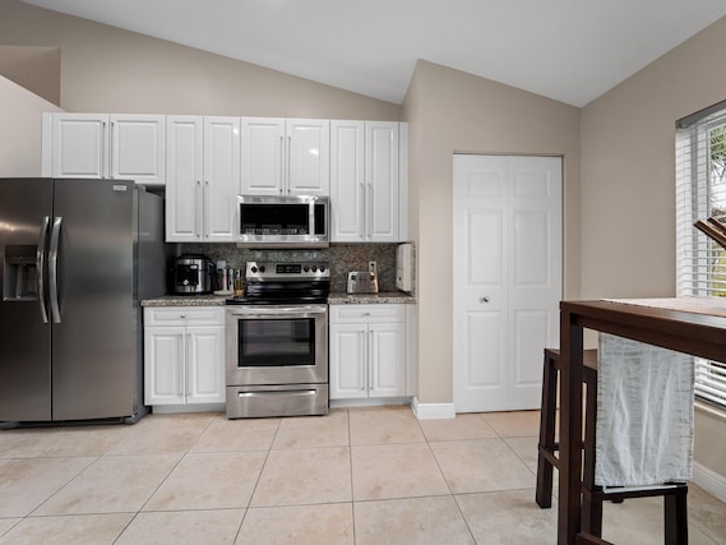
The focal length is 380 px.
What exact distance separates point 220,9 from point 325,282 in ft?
7.42

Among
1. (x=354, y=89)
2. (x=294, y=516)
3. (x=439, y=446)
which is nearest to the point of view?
(x=294, y=516)

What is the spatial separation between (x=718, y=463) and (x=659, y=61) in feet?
7.59

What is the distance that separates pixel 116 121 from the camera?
3.21m

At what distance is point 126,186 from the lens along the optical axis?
9.22ft

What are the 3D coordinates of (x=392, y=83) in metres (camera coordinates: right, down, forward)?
(0.26, -1.66, 3.31)

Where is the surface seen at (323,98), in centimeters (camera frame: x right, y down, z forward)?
(-37, -165, 359)

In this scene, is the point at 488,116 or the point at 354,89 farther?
the point at 354,89

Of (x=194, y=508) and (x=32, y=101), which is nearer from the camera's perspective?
(x=194, y=508)

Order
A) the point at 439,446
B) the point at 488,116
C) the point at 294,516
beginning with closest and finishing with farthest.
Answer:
the point at 294,516, the point at 439,446, the point at 488,116

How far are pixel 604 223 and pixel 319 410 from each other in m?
2.59

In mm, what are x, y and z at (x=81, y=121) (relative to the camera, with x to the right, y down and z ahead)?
(-2345, -1254, 3202)

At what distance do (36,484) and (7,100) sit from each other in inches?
107

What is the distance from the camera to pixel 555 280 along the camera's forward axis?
3.05m

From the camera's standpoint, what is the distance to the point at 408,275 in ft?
10.3

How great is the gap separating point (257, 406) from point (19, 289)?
190 centimetres

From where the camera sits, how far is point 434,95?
2.92 metres

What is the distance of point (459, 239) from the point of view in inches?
118

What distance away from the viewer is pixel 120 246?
9.24ft

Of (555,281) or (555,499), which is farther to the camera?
(555,281)

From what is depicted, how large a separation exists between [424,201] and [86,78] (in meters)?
3.23

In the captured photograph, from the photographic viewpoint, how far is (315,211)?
3172 millimetres

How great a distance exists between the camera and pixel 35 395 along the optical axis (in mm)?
2746
